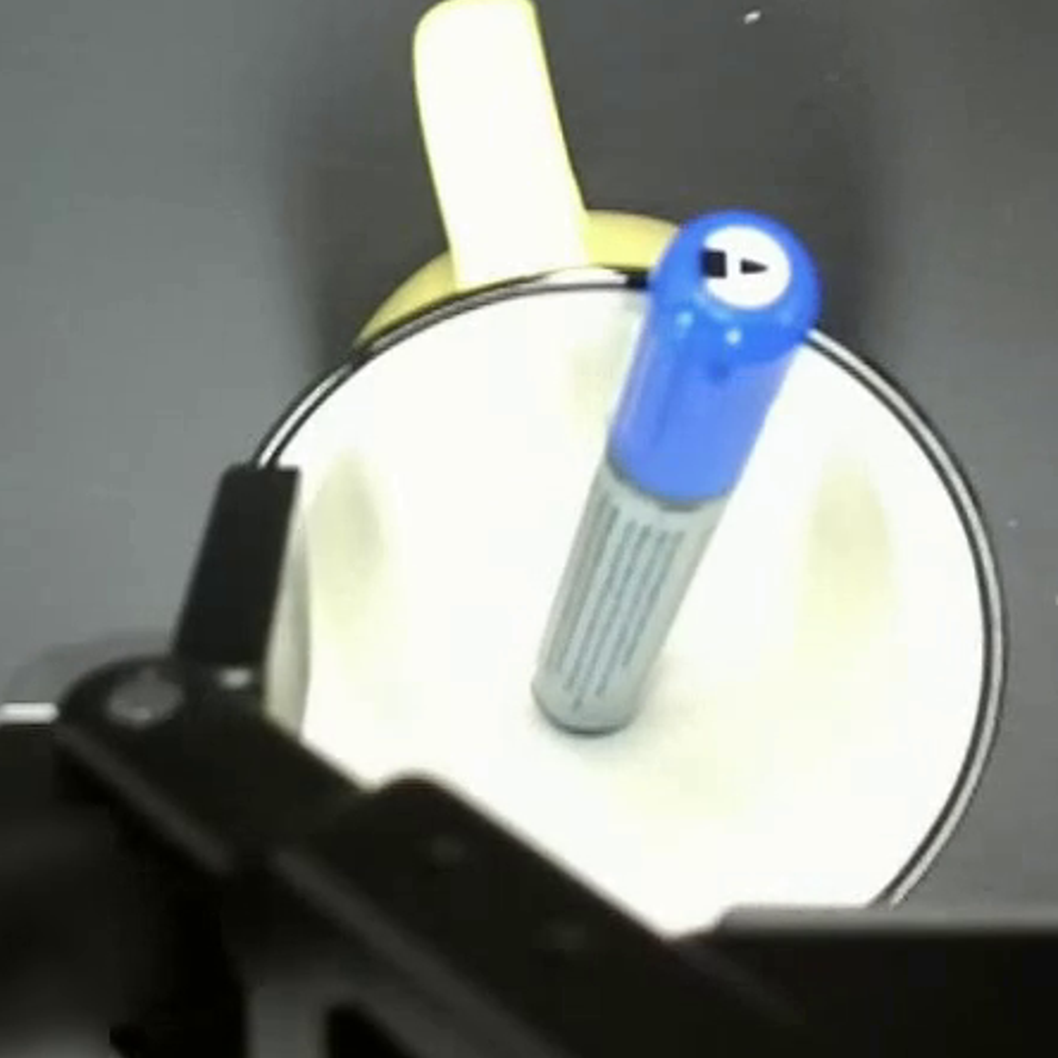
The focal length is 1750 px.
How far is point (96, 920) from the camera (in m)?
0.114
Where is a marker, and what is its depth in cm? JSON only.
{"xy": [649, 499], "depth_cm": 19.5}
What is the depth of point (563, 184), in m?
0.216
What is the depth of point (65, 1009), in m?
0.116
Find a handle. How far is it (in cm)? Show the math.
Location: (496, 129)
Opposite edges: (422, 150), (560, 123)
Apparent size = √((560 - 422)² + (150 - 123)²) = 141 px
Real size ≈ 1.7 cm
Distance from the camera = focal length · real size / apparent size = 1750 · 1.7 / 141 = 21.1 cm
